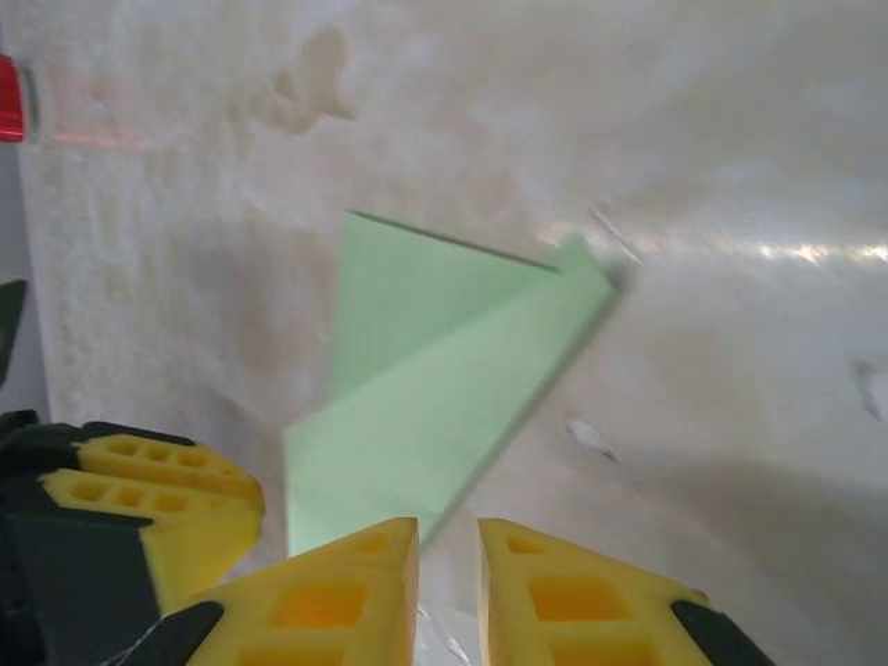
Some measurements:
1. How far is the green paper at <414, 429> from the end of the gripper fingers? [cm]
around 5.9 cm
